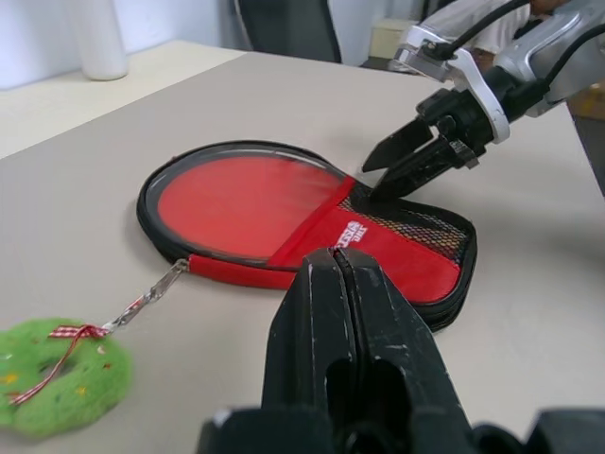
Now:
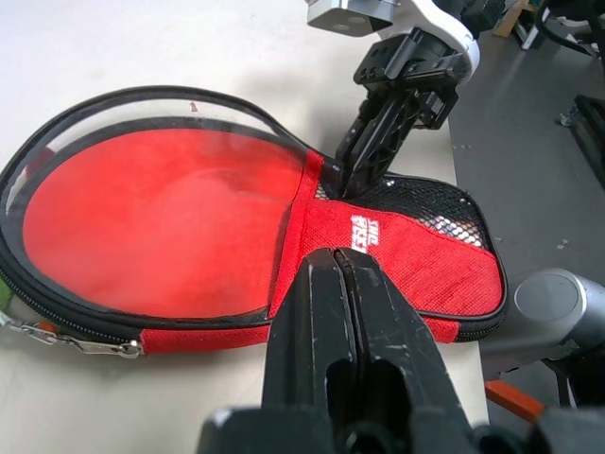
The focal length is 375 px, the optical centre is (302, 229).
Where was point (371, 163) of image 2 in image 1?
moved
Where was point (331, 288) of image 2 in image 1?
on the gripper
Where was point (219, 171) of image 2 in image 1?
hidden
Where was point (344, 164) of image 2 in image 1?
moved
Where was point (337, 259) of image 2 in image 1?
on the gripper
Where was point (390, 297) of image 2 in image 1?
on the gripper
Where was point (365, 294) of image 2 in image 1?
on the gripper
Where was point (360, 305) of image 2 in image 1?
on the gripper
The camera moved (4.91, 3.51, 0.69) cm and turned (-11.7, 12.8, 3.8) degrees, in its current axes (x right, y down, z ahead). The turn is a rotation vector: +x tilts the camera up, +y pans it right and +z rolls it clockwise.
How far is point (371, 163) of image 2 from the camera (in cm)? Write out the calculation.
In image 1: it moved, so can't triangulate
Depth ≈ 22.9 cm
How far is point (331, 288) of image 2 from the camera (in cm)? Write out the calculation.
In image 1: it moves with the camera, so can't triangulate
Depth ≈ 7.3 cm
